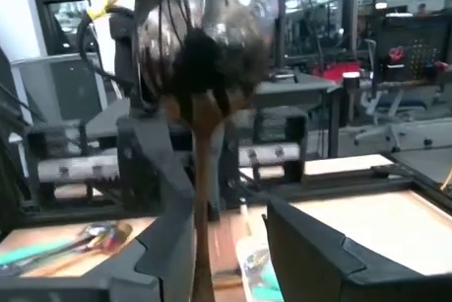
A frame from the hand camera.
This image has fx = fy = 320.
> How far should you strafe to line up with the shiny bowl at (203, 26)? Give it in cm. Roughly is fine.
left by 1 centimeter
